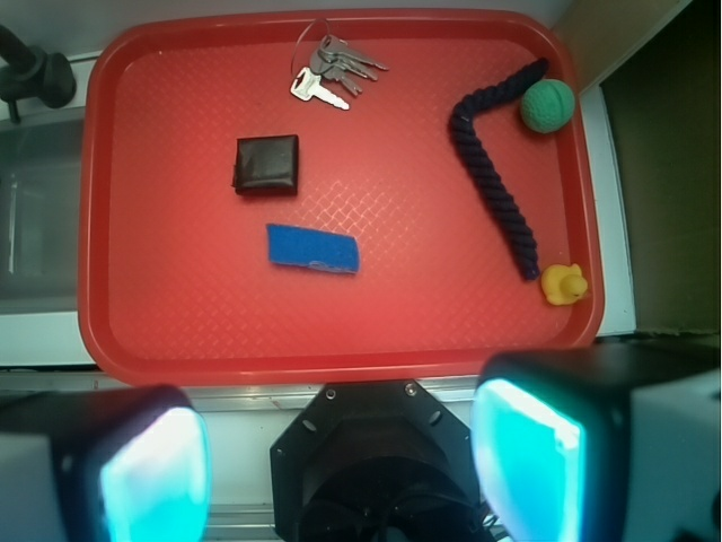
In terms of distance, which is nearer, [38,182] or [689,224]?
[689,224]

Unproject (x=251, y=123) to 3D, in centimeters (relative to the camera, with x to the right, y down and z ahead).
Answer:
(-7.6, -12.6, 30.4)

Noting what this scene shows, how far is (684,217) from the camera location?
253mm

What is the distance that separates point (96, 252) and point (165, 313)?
72 millimetres

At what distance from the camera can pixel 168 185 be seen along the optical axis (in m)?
0.297

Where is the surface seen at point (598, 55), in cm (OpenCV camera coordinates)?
(20.2, -17.4, 27.1)

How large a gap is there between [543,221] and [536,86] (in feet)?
0.363

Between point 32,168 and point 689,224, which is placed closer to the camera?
point 689,224

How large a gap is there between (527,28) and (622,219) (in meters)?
0.185

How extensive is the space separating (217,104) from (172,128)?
0.042 meters

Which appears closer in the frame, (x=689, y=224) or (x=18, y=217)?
(x=689, y=224)

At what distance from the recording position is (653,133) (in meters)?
0.270

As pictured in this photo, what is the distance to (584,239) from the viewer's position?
0.953 feet

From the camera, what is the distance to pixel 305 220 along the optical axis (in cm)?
29.8

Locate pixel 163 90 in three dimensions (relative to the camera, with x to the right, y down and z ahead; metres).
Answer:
(-0.152, -0.157, 0.304)

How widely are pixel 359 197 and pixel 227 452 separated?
0.226 metres

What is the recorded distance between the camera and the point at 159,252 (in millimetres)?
292

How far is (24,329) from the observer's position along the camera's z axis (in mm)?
288

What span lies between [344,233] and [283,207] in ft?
0.174

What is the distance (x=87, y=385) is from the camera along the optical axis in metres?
0.286

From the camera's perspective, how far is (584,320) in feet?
0.943
